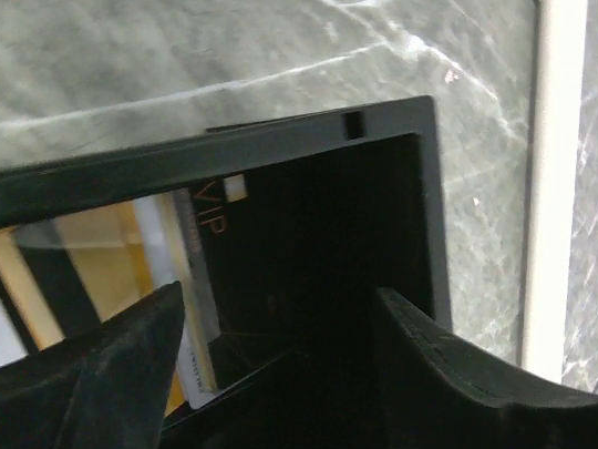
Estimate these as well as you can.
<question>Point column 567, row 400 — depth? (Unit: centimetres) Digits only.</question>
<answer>6.0</answer>
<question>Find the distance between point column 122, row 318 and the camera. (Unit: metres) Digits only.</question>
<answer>0.110</answer>
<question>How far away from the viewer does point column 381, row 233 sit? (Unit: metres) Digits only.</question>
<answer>0.164</answer>
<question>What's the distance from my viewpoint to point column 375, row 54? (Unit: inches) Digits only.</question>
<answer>9.2</answer>
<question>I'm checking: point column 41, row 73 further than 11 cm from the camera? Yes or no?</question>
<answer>Yes</answer>
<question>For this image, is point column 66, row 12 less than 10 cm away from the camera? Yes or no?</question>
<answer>No</answer>
